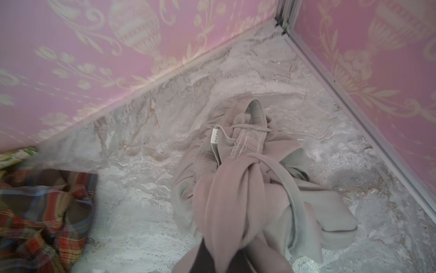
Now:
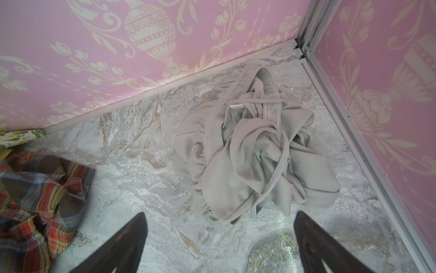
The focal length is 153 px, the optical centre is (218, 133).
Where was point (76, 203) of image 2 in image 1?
[84, 208]
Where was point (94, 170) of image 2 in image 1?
[96, 175]
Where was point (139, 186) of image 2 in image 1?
[145, 181]
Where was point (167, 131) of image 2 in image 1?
[165, 123]
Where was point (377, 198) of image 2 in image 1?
[371, 147]
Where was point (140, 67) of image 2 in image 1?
[128, 64]
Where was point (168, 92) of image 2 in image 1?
[159, 87]
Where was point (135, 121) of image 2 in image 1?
[130, 120]
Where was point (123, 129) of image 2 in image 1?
[120, 130]
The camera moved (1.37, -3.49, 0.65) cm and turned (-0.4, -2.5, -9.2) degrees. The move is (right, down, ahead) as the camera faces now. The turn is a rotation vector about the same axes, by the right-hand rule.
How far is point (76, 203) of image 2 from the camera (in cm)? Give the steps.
Match in image 1: (84, 208)
Lens distortion: small, but non-square pixels can throw off triangulation
Estimated depth: about 27.5 cm
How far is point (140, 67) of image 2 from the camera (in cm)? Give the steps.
Match in image 1: (128, 64)
Lens distortion: small, but non-square pixels can throw off triangulation
Estimated depth: about 32.7 cm
